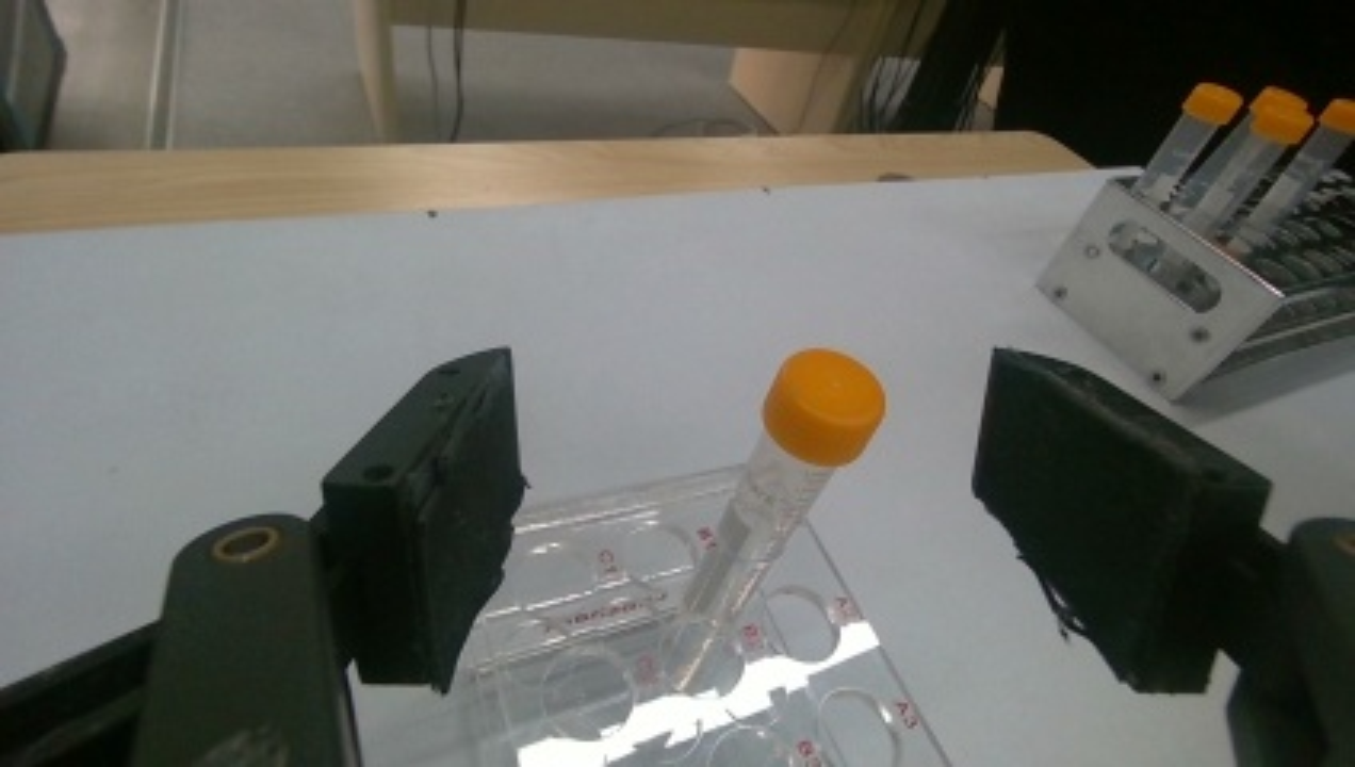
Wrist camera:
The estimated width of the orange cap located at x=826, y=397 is 0.8 inches.
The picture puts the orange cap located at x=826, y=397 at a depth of 4.9 inches.
